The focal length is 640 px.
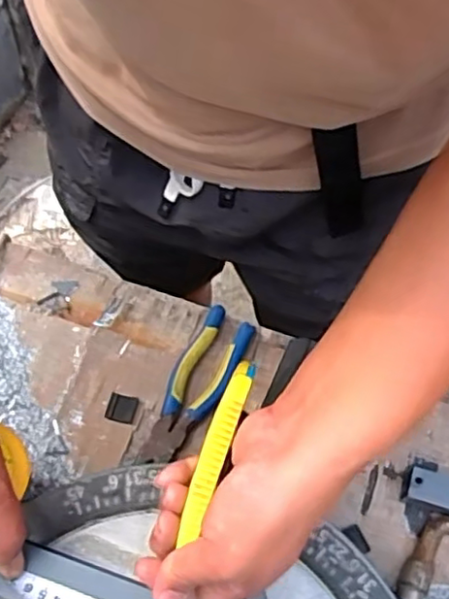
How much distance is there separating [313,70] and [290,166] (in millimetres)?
164

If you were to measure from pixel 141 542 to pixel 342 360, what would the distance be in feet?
0.68

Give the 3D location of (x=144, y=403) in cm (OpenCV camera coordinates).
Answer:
(-7.3, 9.5, 57.4)

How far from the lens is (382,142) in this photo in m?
0.54

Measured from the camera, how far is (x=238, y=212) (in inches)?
23.49

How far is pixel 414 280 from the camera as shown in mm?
327

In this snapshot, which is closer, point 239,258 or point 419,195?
point 419,195

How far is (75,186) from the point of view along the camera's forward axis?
2.235 ft

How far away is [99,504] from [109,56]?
0.36m

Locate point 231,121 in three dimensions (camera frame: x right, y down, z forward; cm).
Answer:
(0.5, -13.6, 51.0)

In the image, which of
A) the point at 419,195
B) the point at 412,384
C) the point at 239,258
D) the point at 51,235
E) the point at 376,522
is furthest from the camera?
the point at 51,235

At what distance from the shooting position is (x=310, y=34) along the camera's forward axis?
1.076ft

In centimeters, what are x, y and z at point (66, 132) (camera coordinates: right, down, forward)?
(-15.1, -15.7, 62.9)

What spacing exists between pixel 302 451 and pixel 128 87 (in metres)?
0.35

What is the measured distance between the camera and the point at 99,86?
1.826ft

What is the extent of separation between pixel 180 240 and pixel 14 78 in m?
1.31

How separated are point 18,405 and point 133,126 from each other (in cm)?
26.5

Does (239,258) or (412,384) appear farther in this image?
(239,258)

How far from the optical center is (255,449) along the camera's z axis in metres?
0.34

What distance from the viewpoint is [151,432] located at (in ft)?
1.79

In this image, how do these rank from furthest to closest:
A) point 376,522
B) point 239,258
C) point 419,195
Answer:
point 239,258
point 376,522
point 419,195

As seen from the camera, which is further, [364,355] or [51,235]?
[51,235]

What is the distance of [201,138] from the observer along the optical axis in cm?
53.2
